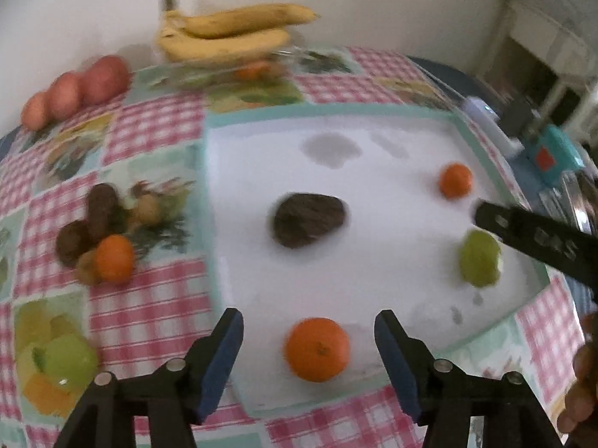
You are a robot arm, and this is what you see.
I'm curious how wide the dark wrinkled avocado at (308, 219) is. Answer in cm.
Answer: About 3.6 cm.
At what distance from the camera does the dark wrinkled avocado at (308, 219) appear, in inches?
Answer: It's about 6.5 in away.
